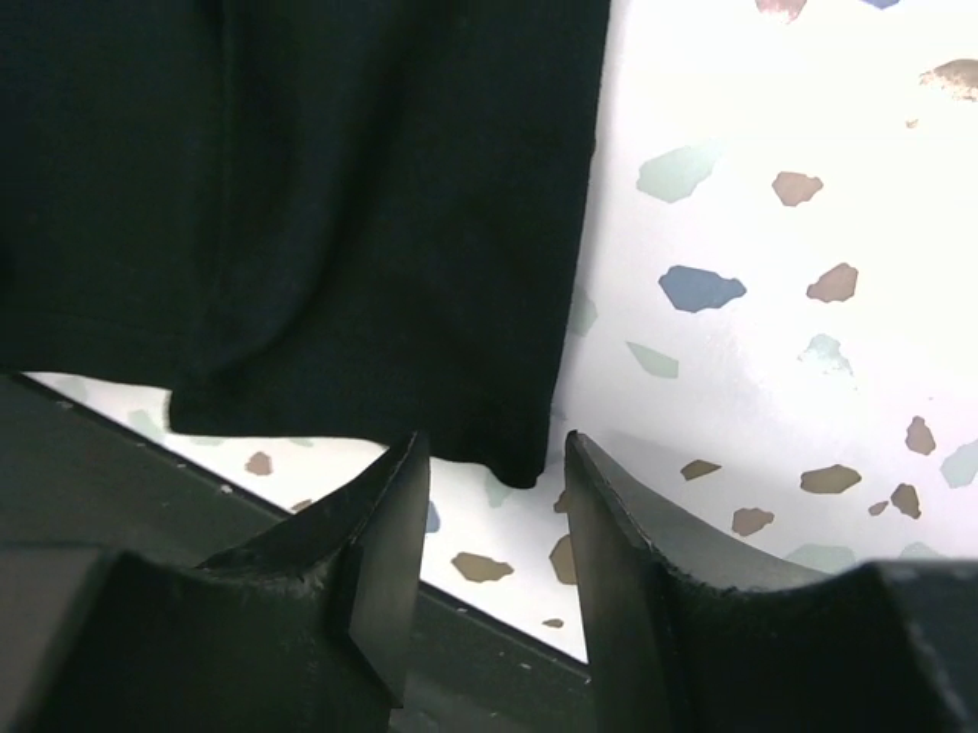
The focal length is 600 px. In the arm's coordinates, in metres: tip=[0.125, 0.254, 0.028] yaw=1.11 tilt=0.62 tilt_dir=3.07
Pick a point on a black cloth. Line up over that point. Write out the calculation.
Black cloth: pixel (297, 214)
Where the gripper would land: (513, 422)
Error right in the picture ≈ -0.060 m
Error up in the picture ≈ 0.055 m
Picture right, in the arm's axes = (cos(yaw), sin(yaw)) = (cos(1.11), sin(1.11)) = (0.445, 0.896)
Picture up, in the arm's axes = (-sin(yaw), cos(yaw)) = (-0.896, 0.445)
Move = error right × picture right + error up × picture up = -0.060 × (0.445, 0.896) + 0.055 × (-0.896, 0.445) = (-0.076, -0.029) m
Target = tip + move = (0.125, 0.254) + (-0.076, -0.029) = (0.049, 0.225) m
Distance to move = √((-0.076)² + (-0.029)²) = 0.081 m
Lined up before the move (within 0.02 m)? 0.081 ≥ 0.02, so no
